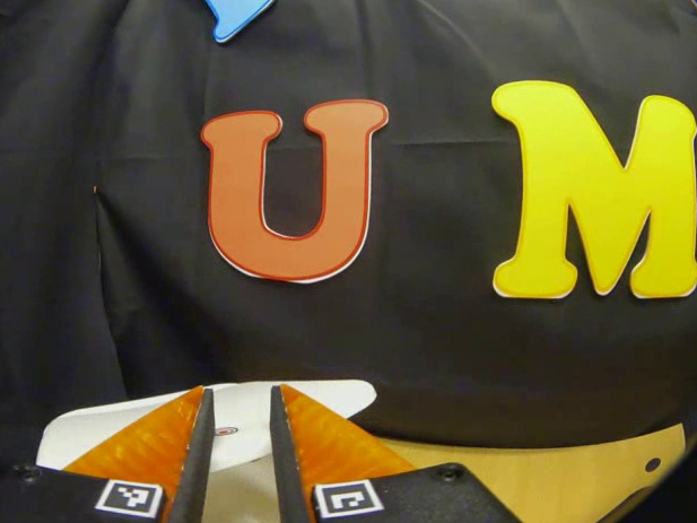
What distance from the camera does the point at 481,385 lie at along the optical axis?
18.25 inches

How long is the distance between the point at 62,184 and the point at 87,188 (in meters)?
0.058

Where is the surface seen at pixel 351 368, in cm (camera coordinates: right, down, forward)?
(1.1, 17.9, 51.4)

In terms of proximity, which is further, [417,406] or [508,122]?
[417,406]

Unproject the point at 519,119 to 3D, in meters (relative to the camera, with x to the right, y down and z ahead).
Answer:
(0.232, -0.195, 0.395)

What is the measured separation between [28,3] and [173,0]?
14.16 inches

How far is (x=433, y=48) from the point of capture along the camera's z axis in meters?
0.421

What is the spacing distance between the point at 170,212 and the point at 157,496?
2.026 ft

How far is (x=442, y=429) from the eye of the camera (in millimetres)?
515

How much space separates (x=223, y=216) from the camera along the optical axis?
0.552 meters

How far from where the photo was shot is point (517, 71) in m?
0.389

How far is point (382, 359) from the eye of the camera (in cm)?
49.9

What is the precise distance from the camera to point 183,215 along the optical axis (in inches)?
22.66

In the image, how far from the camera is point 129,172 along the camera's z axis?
1.930 ft

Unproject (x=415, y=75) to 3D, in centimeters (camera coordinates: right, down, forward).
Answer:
(10.9, -28.5, 43.6)

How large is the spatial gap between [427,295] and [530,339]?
16.1 cm

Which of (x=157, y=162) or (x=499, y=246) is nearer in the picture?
(x=499, y=246)

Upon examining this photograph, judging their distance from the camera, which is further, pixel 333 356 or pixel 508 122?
pixel 333 356

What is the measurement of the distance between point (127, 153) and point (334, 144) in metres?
0.433

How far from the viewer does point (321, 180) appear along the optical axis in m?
0.498

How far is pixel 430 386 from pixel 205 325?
0.397 meters
